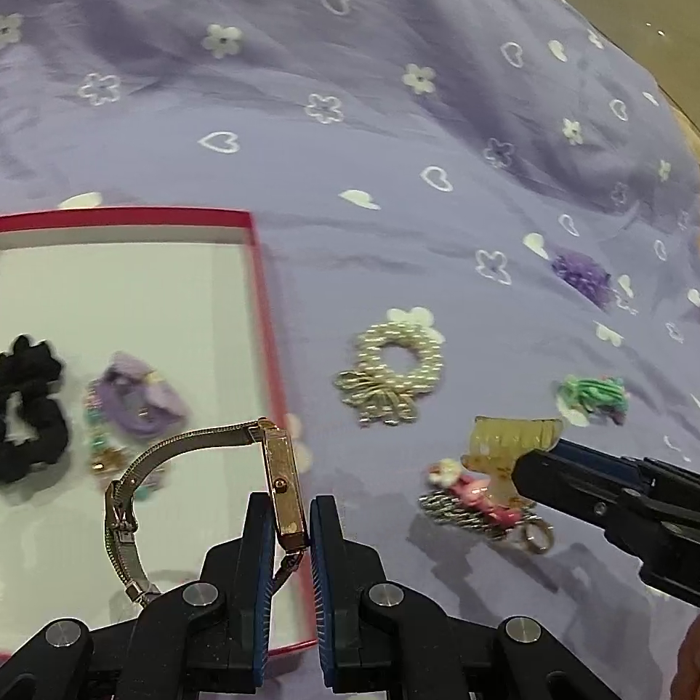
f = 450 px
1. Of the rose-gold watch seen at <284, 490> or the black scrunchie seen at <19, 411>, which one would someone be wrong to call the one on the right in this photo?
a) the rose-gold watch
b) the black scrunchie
b
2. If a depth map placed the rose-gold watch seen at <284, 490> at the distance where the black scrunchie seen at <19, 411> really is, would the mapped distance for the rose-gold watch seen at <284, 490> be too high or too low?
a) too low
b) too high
b
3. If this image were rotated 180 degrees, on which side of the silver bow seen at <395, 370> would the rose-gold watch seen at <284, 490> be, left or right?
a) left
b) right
b
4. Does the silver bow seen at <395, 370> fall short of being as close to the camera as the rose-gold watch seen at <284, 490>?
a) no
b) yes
b
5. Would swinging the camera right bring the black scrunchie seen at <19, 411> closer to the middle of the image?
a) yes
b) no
b
